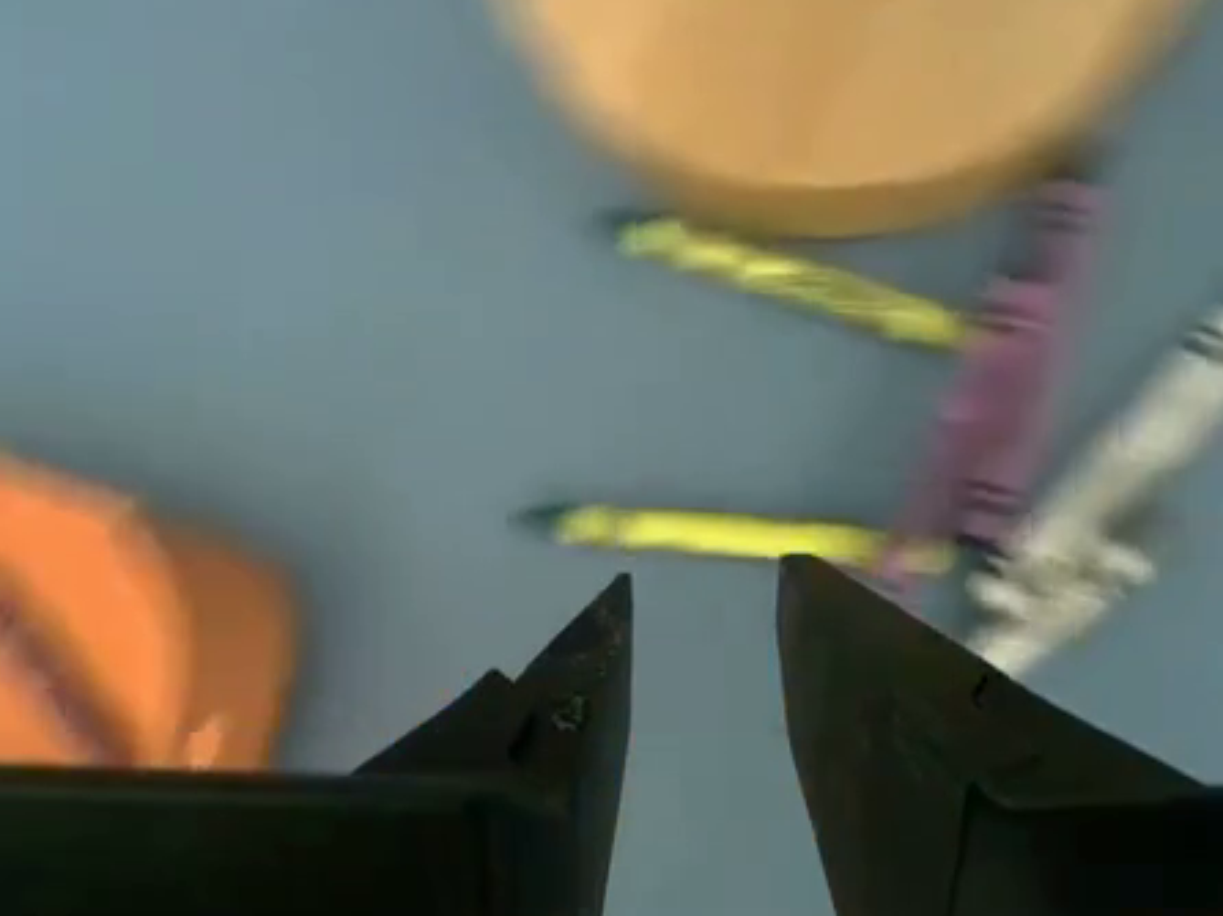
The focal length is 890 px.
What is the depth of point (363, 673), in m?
0.212
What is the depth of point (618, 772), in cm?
8.6
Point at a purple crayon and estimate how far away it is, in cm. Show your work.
Location: (991, 431)
Edges: (952, 535), (1091, 168)
Size in the image = sqrt((1091 - 952)^2 + (535 - 168)^2) = 392 px
Physical size ≈ 8.4 cm
Depth = focal length * physical size / size in the image = 890 * 8.4 / 392 = 19.1 cm
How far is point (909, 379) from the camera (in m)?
0.194
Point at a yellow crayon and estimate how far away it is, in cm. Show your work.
Location: (840, 294)
Edges: (620, 226), (964, 336)
Size in the image = sqrt((964 - 620)^2 + (336 - 226)^2) = 361 px
Physical size ≈ 7.9 cm
Depth = focal length * physical size / size in the image = 890 * 7.9 / 361 = 19.5 cm
